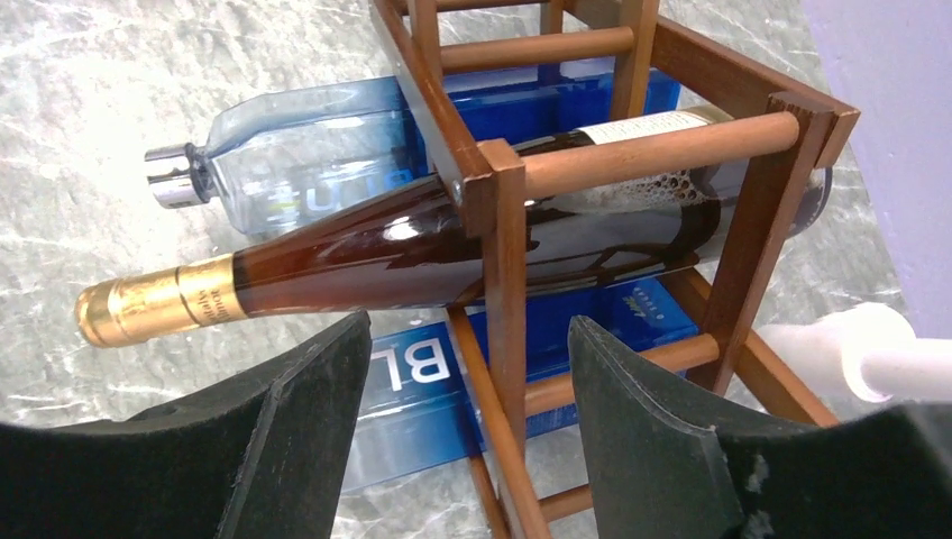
Query: A list of the two items meant to run from left to right was accidentally written right to left. Which item heads that mistaken list, the gold cap at [140, 308] or the wine bottle at [387, 255]?
(a) the gold cap
(b) the wine bottle
Result: (b) the wine bottle
Query: Which half of a mirrored copy of this photo contains the part of the wine rack at [788, 131], right or left?
(a) right
(b) left
Result: (b) left
Query: If the wine bottle at [387, 255] had been mistakenly moved to exactly where the gold cap at [140, 308] is, which way would it need to go back in the image, left or right?
(a) left
(b) right
Result: (b) right
